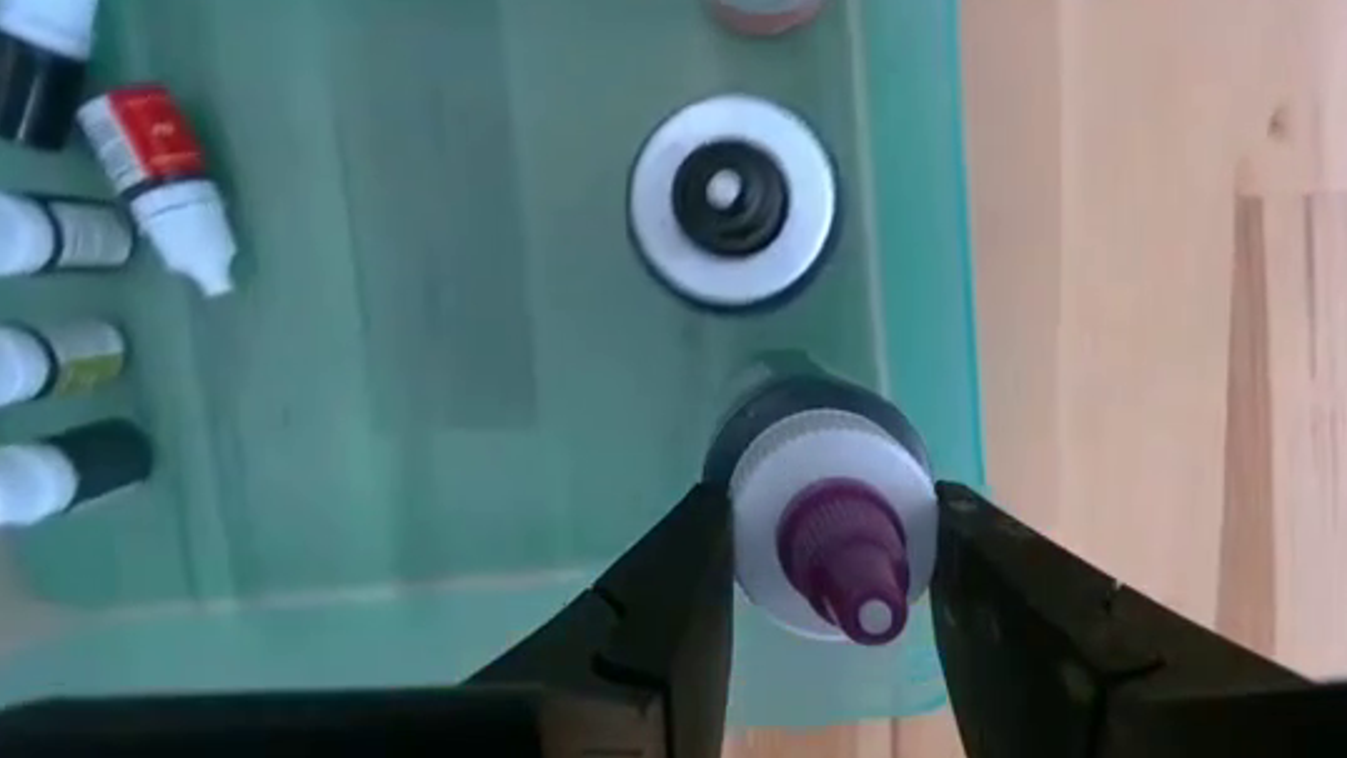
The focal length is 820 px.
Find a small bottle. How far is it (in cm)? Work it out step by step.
Location: (13, 363)
Endpoints: (32, 328), (36, 395)
Span in pixels = √((36 - 32)² + (395 - 328)²) = 67 px
Actual span ≈ 1.5 cm
Distance from the camera = focal length × actual span / span in pixels = 820 × 1.5 / 67 = 18.4 cm
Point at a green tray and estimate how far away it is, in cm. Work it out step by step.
Location: (431, 411)
Endpoints: (122, 320), (967, 273)
Span in pixels = √((967 - 122)² + (320 - 273)²) = 846 px
Actual span ≈ 21.4 cm
Distance from the camera = focal length × actual span / span in pixels = 820 × 21.4 / 846 = 20.7 cm
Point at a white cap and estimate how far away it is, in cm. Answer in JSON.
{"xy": [48, 1], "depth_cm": 17.6}
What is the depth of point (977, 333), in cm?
20.6
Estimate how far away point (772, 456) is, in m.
0.098
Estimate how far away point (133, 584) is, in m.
0.215
